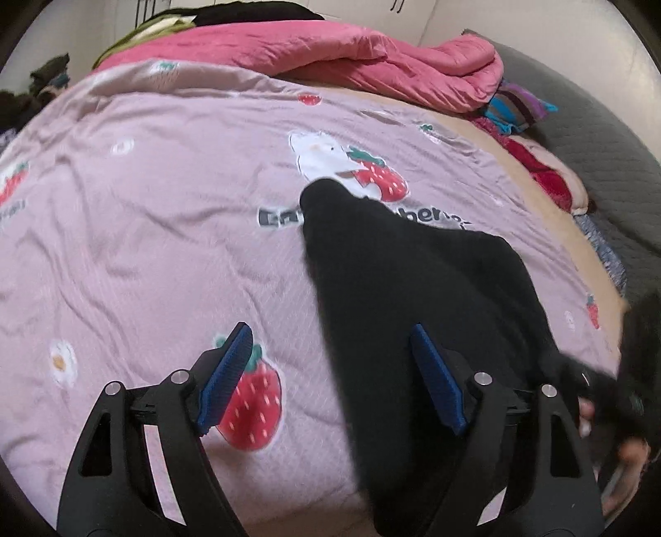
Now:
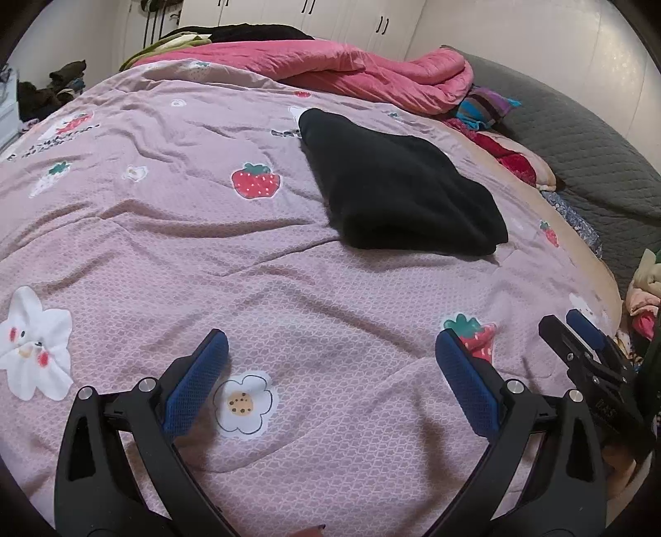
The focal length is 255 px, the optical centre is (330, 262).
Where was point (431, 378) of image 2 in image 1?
out of view
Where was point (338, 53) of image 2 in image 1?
[355, 39]
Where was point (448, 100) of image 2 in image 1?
[478, 97]
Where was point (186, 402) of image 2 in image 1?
on the gripper
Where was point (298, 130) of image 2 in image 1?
[304, 205]
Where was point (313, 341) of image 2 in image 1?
out of view
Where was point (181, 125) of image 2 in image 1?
[114, 218]
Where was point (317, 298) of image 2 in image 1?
out of view
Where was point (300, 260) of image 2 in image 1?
out of view
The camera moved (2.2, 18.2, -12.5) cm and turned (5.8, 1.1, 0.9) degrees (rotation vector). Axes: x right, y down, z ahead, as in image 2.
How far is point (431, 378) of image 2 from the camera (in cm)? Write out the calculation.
Match in image 1: out of view, so can't triangulate
Estimated depth ≈ 13.4 cm
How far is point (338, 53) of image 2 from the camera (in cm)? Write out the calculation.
Match in image 1: (355, 39)
Lens distortion: too large to triangulate
Estimated depth ≈ 70.1 cm
